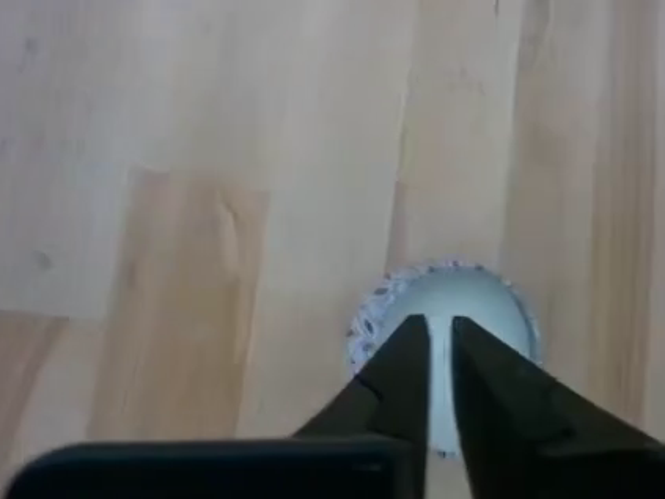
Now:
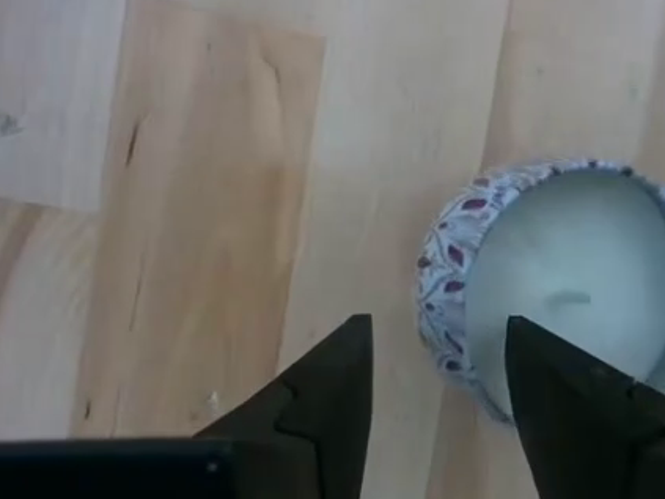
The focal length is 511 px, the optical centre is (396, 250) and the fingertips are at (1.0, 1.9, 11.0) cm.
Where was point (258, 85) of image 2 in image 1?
[221, 224]
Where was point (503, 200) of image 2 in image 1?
[398, 288]
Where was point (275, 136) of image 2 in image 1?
[234, 261]
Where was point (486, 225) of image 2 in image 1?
[387, 305]
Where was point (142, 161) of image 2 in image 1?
[138, 284]
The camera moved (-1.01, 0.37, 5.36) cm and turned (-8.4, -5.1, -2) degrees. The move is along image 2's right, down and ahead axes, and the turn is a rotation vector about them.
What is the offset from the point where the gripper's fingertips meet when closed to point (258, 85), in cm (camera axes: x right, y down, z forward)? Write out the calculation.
In image 1: (221, 224)
Lens distortion: small
Without the rotation = (221, 224) rotated by (8.4, 5.1, 2) degrees = (270, 144)
Disparity in y = 144 - 85 = 59 px
Pixels from centre = 144 - 250 = -106 px
Depth = (focal length · move down - pixels from centre · move ahead) / disparity = (511 · 0.37 - (-106) · 5.36) / 59 = (189.07 - (-568.16)) / 59 = 757.23 / 59 = 12.8 cm
Right of the camera = (x - centre x) · depth / focal length = (258 - 396) · 12.8 / 511 = -3.5 cm
Down from the camera = (y - centre y) · depth / focal length = (85 - 250) · 12.8 / 511 = -4.1 cm
Offset = (right, down, depth) - fingertips = (-3.5, -4.1, 12.8) - (1.0, 1.9, 11.0) = (-4.5, -6.0, 1.8) cm
Between the fingers? no
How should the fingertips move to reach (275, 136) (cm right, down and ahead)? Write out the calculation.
In image 1: (234, 261)
Lens distortion: small
Without the rotation = (234, 261) rotated by (8.4, 5.1, 2) degrees = (283, 182)
Disparity in y = 182 - 136 = 46 px
Pixels from centre = 182 - 250 = -68 px
Depth = (focal length · move down - pixels from centre · move ahead) / disparity = (511 · 0.37 - (-68) · 5.36) / 46 = (189.07 - (-364.48)) / 46 = 553.55 / 46 = 12.0 cm
Right of the camera = (x - centre x) · depth / focal length = (275 - 396) · 12.0 / 511 = -2.8 cm
Down from the camera = (y - centre y) · depth / focal length = (136 - 250) · 12.0 / 511 = -2.7 cm
Offset = (right, down, depth) - fingertips = (-2.8, -2.7, 12.0) - (1.0, 1.9, 11.0) = (-3.8, -4.6, 1.0) cm
Between the fingers? no
